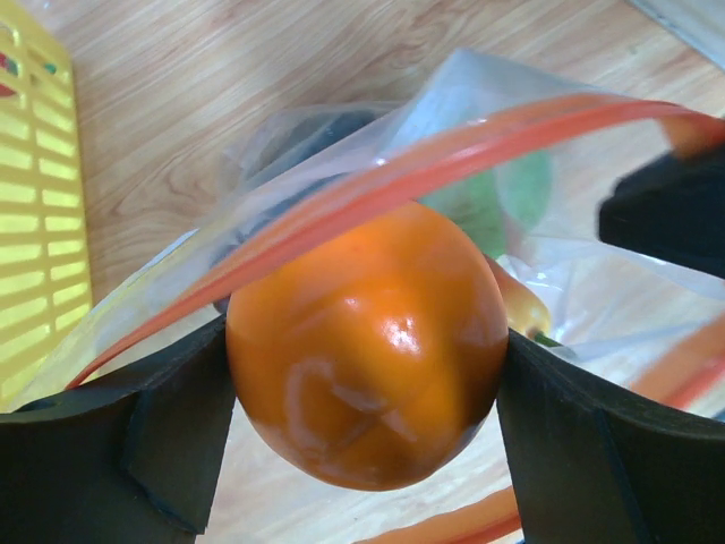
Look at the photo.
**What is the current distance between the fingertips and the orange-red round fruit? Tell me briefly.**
Estimated at 5.0 centimetres.

